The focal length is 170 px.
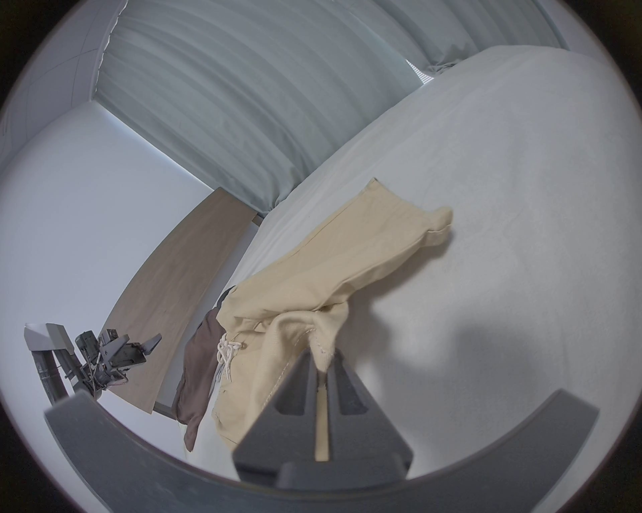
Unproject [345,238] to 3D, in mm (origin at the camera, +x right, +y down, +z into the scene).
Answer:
(38, -27, 257)

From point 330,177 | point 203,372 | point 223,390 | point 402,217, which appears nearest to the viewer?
point 402,217

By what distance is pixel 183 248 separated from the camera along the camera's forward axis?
88.9 centimetres

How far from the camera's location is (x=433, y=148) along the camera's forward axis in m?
0.219

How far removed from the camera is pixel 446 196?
0.506 feet

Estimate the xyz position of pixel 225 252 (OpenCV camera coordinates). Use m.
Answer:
(-0.633, -0.028, 1.069)

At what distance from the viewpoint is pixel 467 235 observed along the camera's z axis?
116mm

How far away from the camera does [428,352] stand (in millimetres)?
97

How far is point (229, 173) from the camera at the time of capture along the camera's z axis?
1.164m

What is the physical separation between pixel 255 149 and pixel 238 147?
0.135m

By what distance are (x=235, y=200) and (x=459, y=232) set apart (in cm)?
147.5

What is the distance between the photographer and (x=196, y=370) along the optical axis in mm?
361

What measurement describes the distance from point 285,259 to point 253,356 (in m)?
0.217

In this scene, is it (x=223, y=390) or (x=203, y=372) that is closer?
(x=223, y=390)

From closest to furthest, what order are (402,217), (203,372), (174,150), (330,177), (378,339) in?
(378,339)
(402,217)
(203,372)
(330,177)
(174,150)

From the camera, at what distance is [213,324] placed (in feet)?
1.522

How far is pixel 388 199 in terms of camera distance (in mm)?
229

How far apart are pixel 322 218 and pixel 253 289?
225 mm

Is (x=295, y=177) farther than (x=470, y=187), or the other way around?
(x=295, y=177)

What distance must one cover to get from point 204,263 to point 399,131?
1149 millimetres

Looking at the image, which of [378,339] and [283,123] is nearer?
[378,339]

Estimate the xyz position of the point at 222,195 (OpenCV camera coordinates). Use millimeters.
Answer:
(-777, -483, 1220)

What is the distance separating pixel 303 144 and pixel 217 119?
0.624 metres
